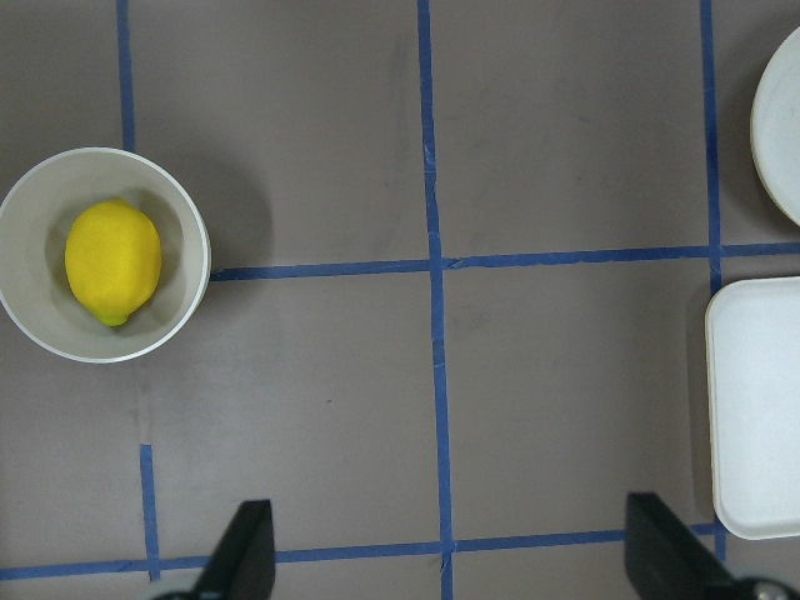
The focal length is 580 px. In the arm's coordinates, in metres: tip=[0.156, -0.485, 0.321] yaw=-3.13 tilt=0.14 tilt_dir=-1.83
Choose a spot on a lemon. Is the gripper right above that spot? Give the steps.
Lemon: pixel (113, 256)
Going straight down, the gripper lands at: (404, 379)
Offset right in the image: about -0.208 m
Offset up in the image: about 0.101 m
Image right, in the arm's axes = (cos(yaw), sin(yaw)) = (cos(-3.13), sin(-3.13)) = (-1.000, -0.012)
Image up, in the arm's axes = (-sin(yaw), cos(yaw)) = (0.012, -1.000)
Move = offset right * image right + offset up * image up = -0.208 * (-1.000, -0.012) + 0.101 * (0.012, -1.000) = (0.209, -0.099) m
Goal = tip + move = (0.156, -0.485) + (0.209, -0.099) = (0.365, -0.584) m
Length of the move = sqrt(0.209^2 + (-0.099)^2) = 0.231 m
Lined up (within 0.02 m)? 0.231 >= 0.02, so no
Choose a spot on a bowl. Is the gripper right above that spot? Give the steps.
Bowl: pixel (40, 209)
Going straight down, the gripper lands at: (404, 379)
Offset right in the image: about -0.265 m
Offset up in the image: about 0.139 m
Image right, in the arm's axes = (cos(yaw), sin(yaw)) = (cos(-3.13), sin(-3.13)) = (-1.000, -0.012)
Image up, in the arm's axes = (-sin(yaw), cos(yaw)) = (0.012, -1.000)
Move = offset right * image right + offset up * image up = -0.265 * (-1.000, -0.012) + 0.139 * (0.012, -1.000) = (0.267, -0.136) m
Goal = tip + move = (0.156, -0.485) + (0.267, -0.136) = (0.423, -0.621) m
Length of the move = sqrt(0.267^2 + (-0.136)^2) = 0.300 m
Lined up (within 0.02 m)? 0.300 >= 0.02, so no
